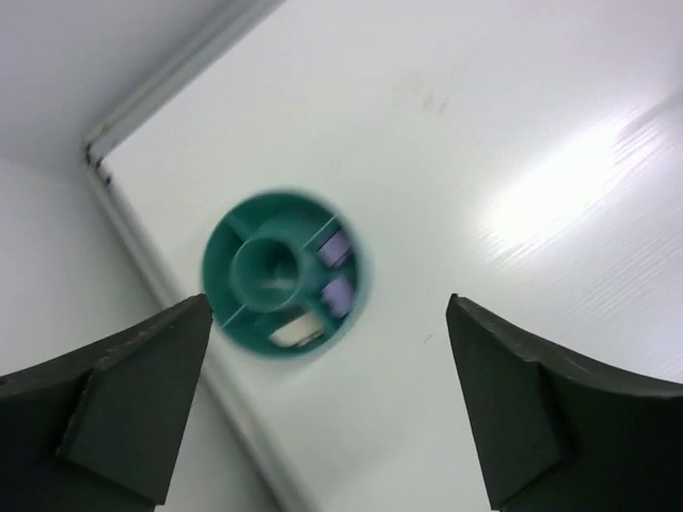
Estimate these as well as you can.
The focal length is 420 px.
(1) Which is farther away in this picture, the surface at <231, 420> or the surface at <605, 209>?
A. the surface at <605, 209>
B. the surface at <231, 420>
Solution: B.
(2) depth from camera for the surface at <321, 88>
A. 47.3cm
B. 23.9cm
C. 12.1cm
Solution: A.
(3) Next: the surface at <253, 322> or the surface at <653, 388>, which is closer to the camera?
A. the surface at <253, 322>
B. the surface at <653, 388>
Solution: B.
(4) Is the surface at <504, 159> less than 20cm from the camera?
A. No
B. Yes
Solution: A.
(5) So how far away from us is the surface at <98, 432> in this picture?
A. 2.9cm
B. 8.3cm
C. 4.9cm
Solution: B.
